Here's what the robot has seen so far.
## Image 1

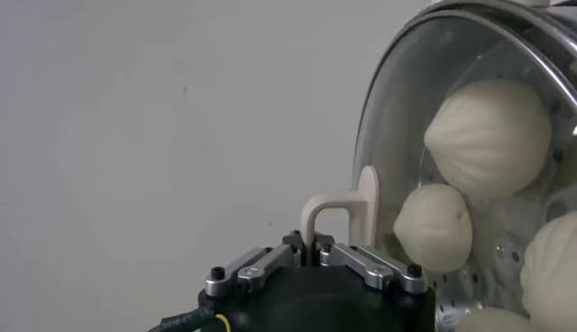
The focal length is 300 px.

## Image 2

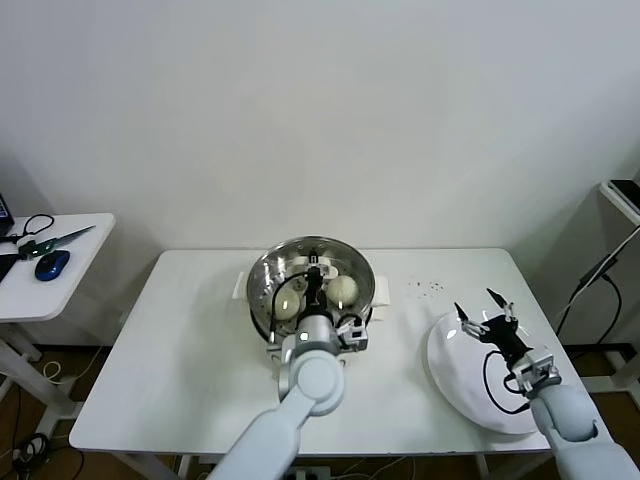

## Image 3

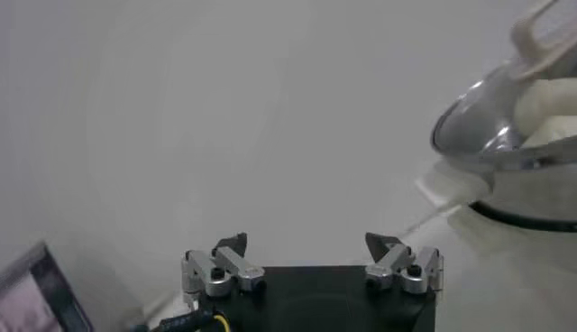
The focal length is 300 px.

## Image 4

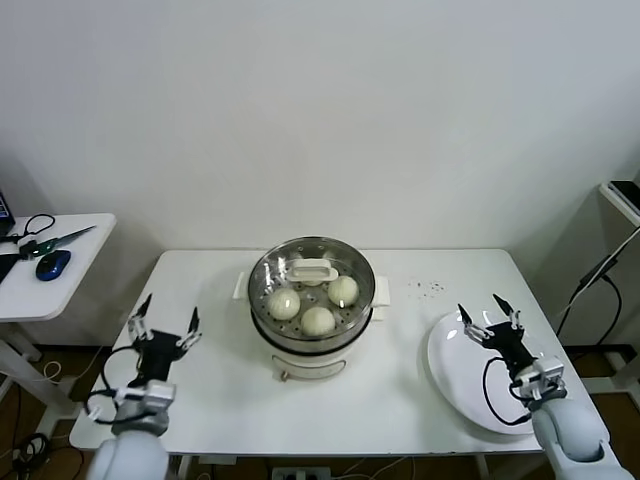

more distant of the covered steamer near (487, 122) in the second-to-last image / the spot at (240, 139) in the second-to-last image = The spot at (240, 139) in the second-to-last image.
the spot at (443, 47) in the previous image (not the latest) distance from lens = 547 mm.
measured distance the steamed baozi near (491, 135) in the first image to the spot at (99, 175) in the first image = 550 mm.
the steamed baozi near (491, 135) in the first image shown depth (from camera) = 179 mm.
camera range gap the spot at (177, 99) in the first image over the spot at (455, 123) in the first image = 294 mm.
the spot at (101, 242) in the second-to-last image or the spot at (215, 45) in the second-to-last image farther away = The spot at (101, 242) in the second-to-last image.
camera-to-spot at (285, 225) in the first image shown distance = 513 mm.
